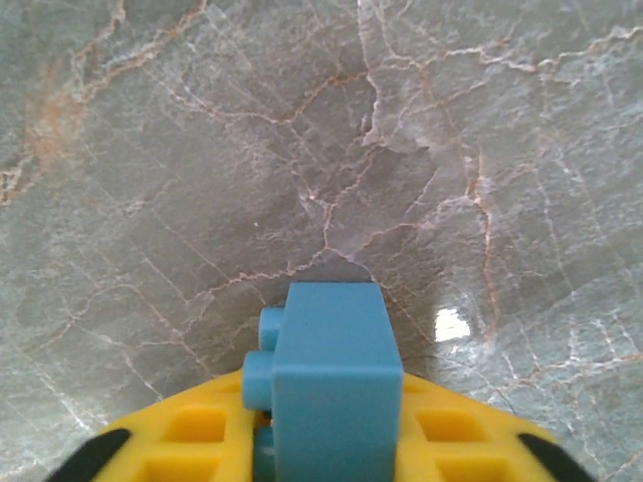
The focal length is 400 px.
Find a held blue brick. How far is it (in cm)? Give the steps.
Location: (332, 386)
Edges: (242, 382), (403, 382)
Span in the image = 403 − 242 = 161 px
Real span ≈ 2.6 cm
Distance from the camera = focal length × real span ÷ span in the image = 400 × 2.6 ÷ 161 = 6.5 cm
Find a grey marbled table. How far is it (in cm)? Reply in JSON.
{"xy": [202, 151], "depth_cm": 7.8}
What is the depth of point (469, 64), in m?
0.07
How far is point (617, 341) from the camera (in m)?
0.09
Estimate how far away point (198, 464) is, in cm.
5.7
